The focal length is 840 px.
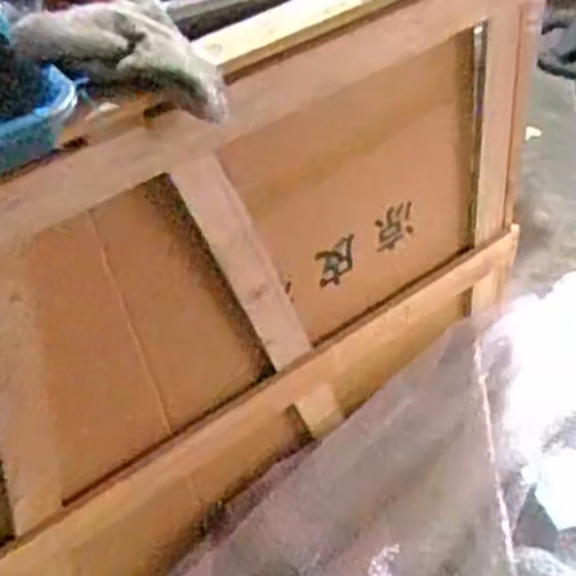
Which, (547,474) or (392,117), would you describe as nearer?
(392,117)

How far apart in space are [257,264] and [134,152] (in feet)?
0.871

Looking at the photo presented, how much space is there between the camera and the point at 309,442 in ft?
4.091

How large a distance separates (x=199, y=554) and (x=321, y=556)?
0.169 meters

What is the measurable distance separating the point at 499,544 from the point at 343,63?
67.9 cm

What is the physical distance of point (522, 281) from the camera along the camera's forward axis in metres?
2.052

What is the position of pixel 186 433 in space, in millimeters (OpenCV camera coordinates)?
(-134, 192, 1111)

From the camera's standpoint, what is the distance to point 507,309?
1.379 m

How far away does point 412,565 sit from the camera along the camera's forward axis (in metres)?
1.138

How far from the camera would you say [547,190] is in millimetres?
2312

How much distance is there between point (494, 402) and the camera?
4.400 ft

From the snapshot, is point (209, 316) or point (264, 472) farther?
point (264, 472)

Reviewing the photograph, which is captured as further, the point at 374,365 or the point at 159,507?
the point at 374,365

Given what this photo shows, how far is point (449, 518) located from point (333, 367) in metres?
0.288

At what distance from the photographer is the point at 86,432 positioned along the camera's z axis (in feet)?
3.311

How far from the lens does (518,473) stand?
119.6 cm

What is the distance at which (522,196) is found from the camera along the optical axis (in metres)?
2.257

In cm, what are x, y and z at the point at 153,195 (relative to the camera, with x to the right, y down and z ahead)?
(-13.8, -9.6, 87.5)

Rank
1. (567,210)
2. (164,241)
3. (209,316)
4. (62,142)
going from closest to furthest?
(62,142)
(164,241)
(209,316)
(567,210)

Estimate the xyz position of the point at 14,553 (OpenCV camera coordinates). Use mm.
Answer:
(-328, 320, 1022)

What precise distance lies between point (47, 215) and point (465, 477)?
770 millimetres

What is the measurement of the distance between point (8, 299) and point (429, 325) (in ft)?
2.216

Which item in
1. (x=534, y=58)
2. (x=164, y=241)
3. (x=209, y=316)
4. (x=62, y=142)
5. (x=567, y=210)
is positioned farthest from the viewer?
(x=534, y=58)
